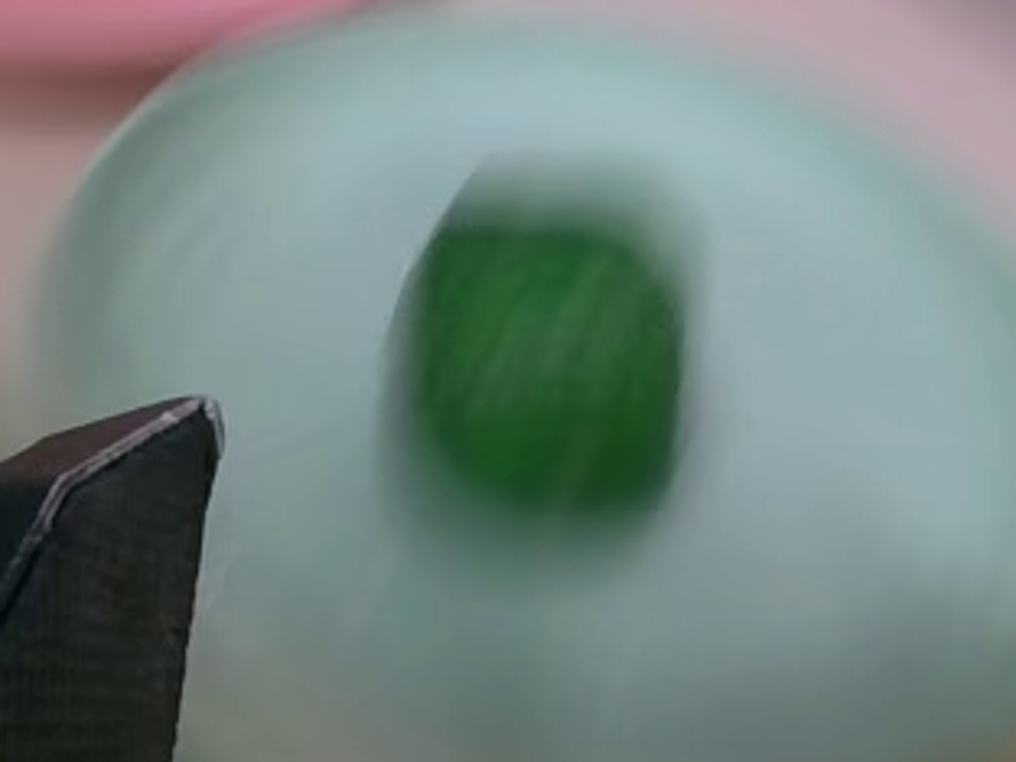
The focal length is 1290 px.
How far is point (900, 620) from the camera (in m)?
0.212
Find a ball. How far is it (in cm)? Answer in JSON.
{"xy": [545, 359], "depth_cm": 20.6}
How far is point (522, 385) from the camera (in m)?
0.205
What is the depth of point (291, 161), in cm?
26.4
